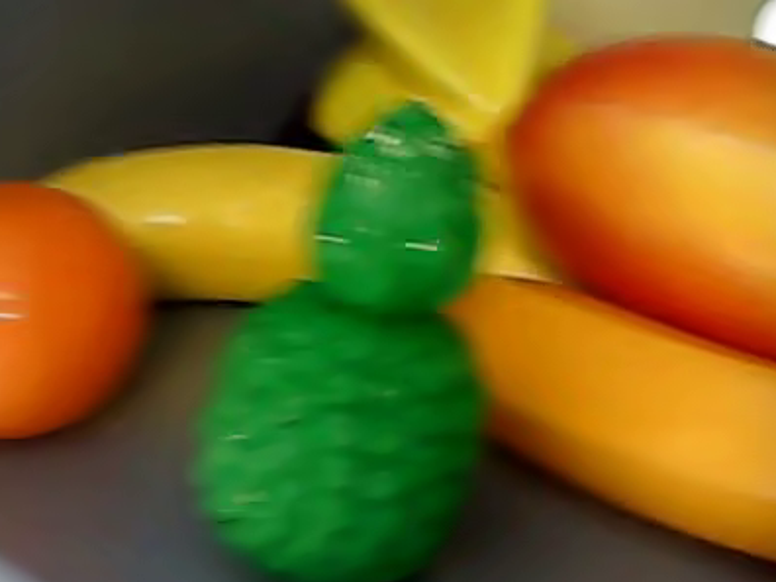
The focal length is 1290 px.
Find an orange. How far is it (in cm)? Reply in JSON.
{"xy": [10, 318], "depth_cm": 22.3}
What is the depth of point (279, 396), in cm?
17.9
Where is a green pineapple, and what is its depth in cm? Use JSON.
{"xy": [341, 426], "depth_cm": 17.5}
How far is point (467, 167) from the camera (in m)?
0.17
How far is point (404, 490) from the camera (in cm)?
18.0
